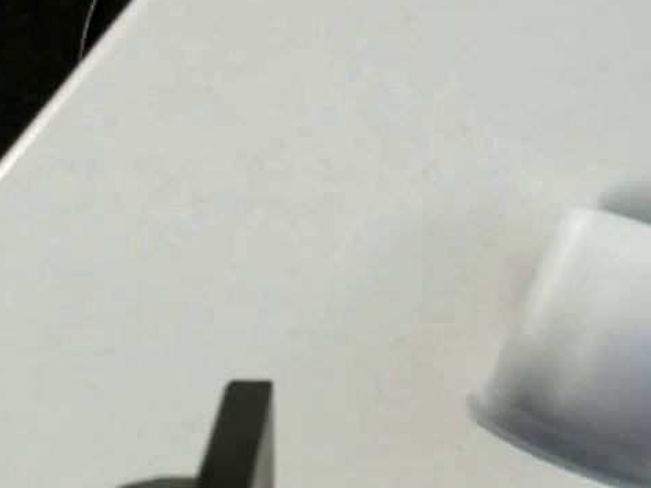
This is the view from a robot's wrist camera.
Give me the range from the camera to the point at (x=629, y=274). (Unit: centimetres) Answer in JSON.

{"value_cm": 18.6}

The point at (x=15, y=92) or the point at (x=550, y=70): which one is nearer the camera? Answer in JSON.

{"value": "point at (x=550, y=70)"}

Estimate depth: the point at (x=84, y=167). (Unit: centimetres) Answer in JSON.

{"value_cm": 21.1}

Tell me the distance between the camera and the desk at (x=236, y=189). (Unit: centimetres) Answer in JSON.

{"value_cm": 21.2}

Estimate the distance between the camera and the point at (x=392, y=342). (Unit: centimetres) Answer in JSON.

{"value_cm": 22.2}

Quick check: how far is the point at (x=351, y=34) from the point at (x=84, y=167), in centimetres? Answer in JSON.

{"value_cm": 6.1}

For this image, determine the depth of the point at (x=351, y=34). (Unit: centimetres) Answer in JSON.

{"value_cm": 20.4}

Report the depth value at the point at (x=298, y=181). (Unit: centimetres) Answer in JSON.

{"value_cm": 21.2}

